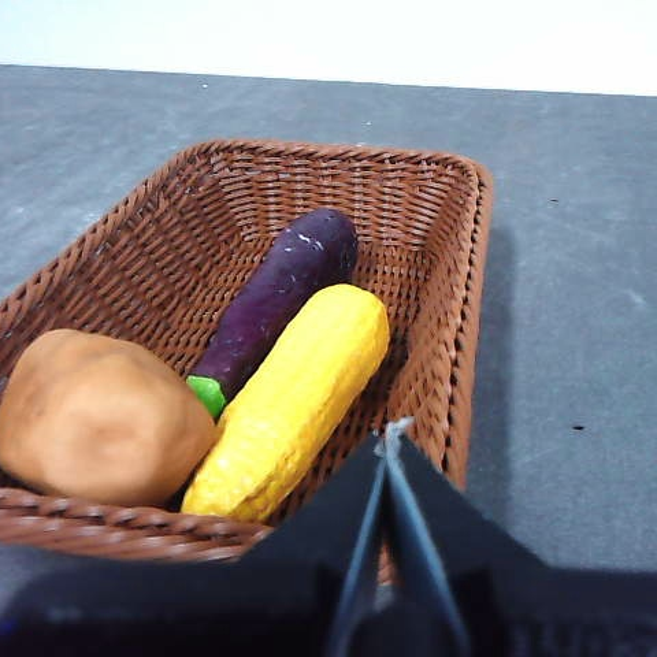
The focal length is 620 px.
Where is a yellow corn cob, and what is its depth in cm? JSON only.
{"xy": [278, 423], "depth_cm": 21.9}
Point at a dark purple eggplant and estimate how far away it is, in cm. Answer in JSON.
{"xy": [311, 256], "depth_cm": 30.8}
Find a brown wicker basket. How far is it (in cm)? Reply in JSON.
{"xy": [151, 277], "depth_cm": 32.5}
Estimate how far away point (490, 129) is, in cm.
59.7
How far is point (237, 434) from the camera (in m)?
0.21
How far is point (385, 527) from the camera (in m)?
0.11
